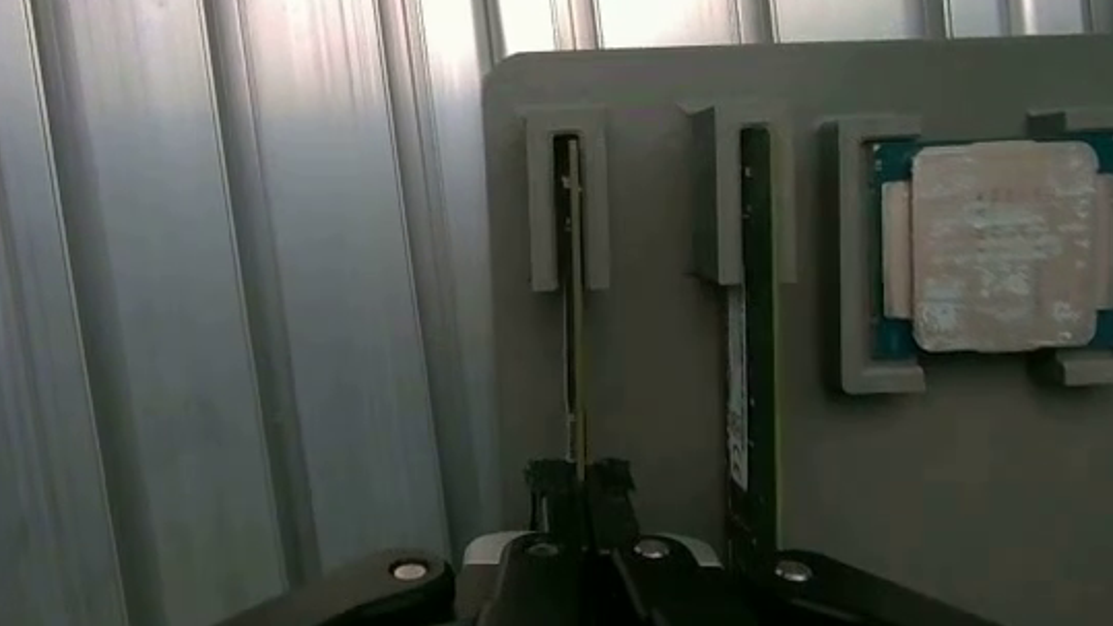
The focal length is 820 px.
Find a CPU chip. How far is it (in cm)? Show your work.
Pixel: (998, 248)
Edges: (1007, 141), (1007, 352)
Size in the image = 352 - 141 = 211 px
True size ≈ 4.3 cm
Depth = focal length · true size / size in the image = 820 · 4.3 / 211 = 16.7 cm
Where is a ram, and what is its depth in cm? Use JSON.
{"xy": [570, 298], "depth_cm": 16.1}
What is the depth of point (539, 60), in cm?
18.0
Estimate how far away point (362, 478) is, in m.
0.191
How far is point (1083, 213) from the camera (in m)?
0.164
